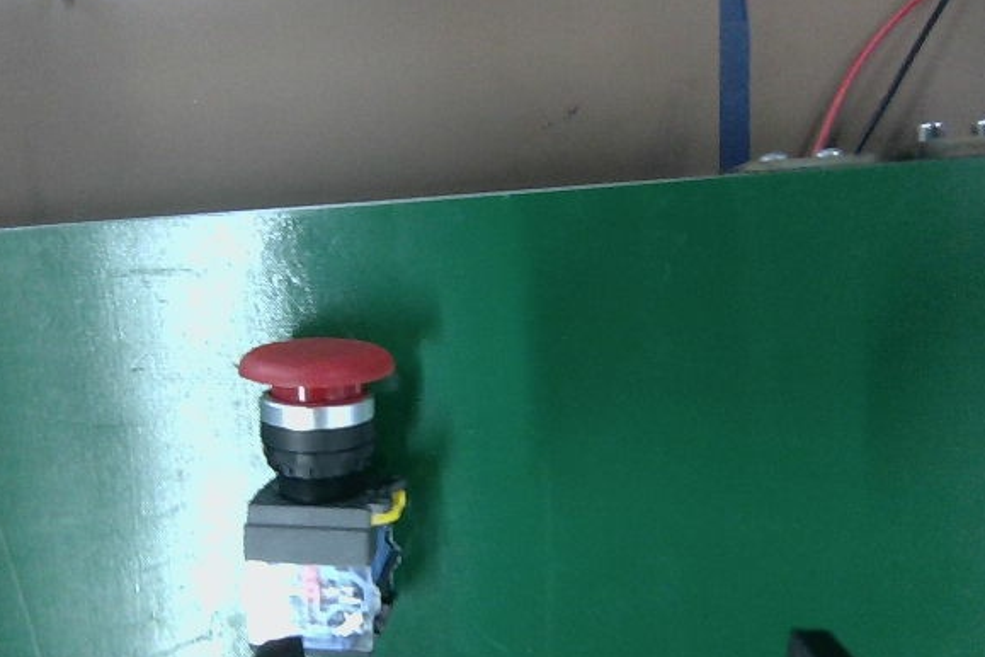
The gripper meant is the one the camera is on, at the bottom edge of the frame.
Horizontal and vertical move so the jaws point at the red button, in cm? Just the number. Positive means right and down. (-5.6, -5.2)
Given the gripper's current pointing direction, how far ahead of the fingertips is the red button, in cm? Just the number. 4.2
